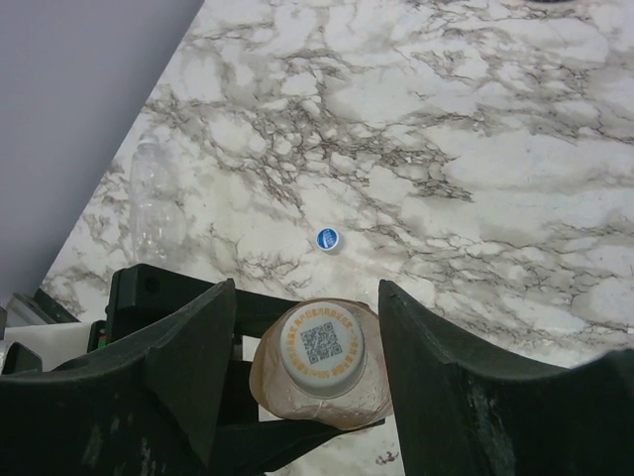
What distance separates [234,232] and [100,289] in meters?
0.238

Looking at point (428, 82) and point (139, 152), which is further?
point (139, 152)

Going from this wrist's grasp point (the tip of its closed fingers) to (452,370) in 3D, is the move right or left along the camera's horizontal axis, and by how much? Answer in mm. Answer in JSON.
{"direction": "right", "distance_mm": 29}

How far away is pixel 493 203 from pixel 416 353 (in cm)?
38.4

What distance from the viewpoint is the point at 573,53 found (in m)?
0.440

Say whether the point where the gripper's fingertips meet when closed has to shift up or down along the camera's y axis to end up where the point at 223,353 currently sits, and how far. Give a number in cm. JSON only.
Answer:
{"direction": "down", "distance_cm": 1.8}

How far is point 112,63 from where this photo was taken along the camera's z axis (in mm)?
627

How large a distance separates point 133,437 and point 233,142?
54.1 cm

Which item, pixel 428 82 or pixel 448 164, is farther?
pixel 428 82

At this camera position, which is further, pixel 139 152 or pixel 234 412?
pixel 139 152

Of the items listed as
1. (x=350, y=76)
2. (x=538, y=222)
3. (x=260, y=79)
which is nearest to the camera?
(x=538, y=222)

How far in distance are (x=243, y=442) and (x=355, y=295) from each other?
29.3 cm

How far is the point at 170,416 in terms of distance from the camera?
0.280 ft

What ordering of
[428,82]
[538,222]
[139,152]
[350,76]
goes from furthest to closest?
[139,152], [350,76], [428,82], [538,222]

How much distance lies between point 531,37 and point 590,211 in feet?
0.744

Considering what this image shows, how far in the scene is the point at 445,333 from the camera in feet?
0.300

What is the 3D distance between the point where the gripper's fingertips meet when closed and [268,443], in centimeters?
7.6

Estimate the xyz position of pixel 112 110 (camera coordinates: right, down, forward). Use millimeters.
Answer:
(-353, -221, 654)

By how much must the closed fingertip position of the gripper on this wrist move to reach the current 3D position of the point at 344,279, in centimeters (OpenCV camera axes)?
(3.4, 2.6, 31.1)

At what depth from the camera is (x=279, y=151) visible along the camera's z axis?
21.18 inches

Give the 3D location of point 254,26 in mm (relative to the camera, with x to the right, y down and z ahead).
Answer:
(-106, -344, 618)

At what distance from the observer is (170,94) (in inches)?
25.21

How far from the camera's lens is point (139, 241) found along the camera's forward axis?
0.581 meters

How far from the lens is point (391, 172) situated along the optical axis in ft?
1.560

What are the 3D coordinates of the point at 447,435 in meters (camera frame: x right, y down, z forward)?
(0.022, 0.034, 0.067)

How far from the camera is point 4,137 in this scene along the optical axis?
0.543 metres

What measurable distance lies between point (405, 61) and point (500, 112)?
0.143 m
